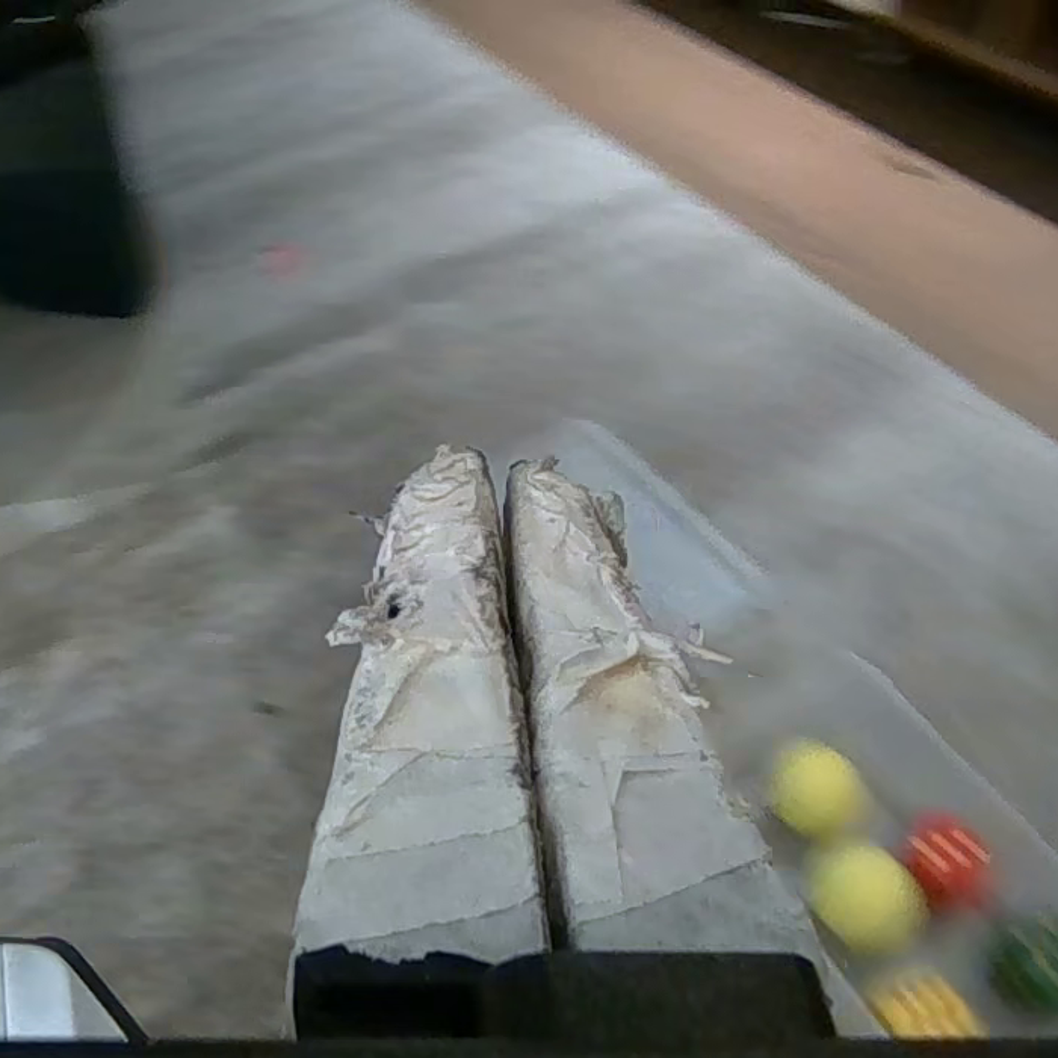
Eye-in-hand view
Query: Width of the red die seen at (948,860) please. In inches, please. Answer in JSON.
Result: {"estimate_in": 2.0}
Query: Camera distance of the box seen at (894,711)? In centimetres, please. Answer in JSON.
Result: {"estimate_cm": 77.9}
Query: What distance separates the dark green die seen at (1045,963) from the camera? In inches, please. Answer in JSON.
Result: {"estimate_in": 23.9}
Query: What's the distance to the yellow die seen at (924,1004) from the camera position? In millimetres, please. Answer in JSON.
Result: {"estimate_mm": 597}
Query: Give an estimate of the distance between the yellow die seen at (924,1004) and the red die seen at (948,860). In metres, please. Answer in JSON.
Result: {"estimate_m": 0.101}
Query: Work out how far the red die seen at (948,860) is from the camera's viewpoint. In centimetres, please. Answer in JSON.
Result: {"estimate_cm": 65.1}
